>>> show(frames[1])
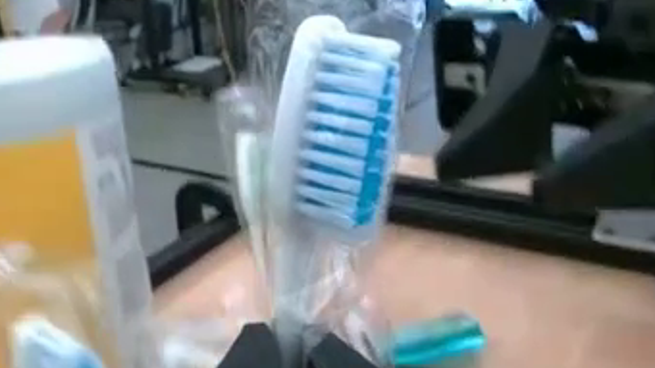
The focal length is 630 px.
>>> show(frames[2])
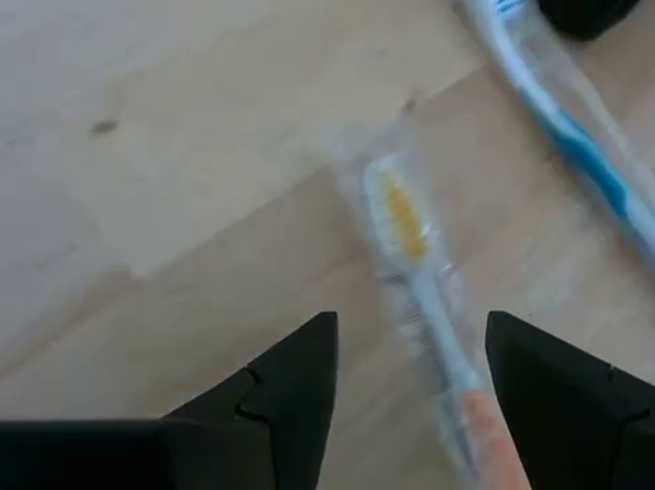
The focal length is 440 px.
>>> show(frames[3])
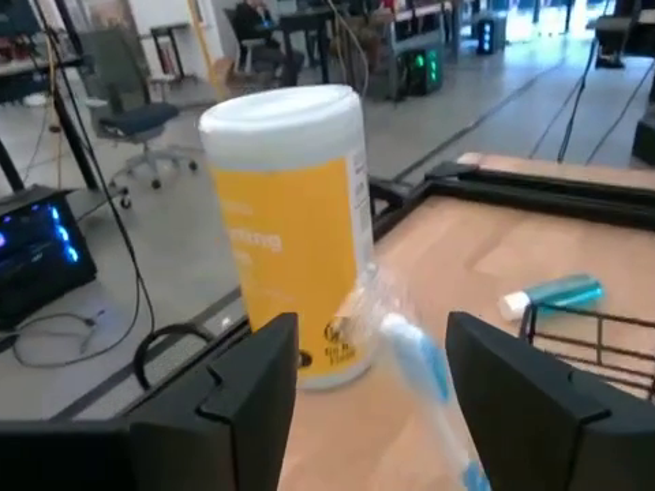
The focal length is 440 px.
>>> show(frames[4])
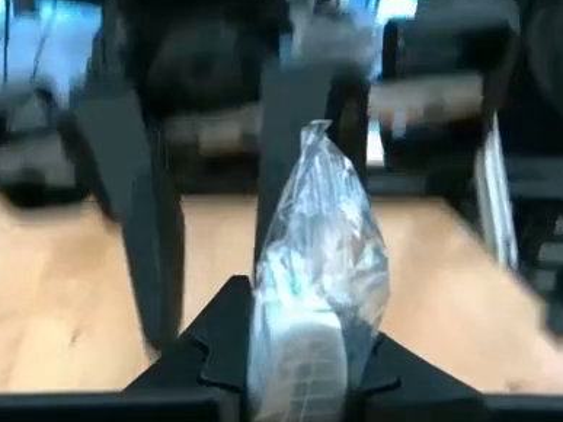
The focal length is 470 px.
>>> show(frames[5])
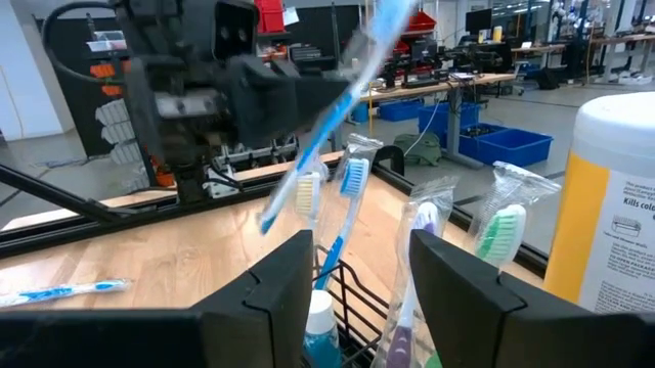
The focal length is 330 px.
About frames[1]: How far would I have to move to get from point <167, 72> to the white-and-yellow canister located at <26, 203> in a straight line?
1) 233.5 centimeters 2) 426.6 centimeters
2)
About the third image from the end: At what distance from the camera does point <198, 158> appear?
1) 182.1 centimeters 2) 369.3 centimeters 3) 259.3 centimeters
2)
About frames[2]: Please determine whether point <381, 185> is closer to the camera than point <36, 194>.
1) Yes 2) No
2)
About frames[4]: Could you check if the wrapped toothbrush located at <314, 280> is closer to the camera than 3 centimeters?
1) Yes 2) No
2)
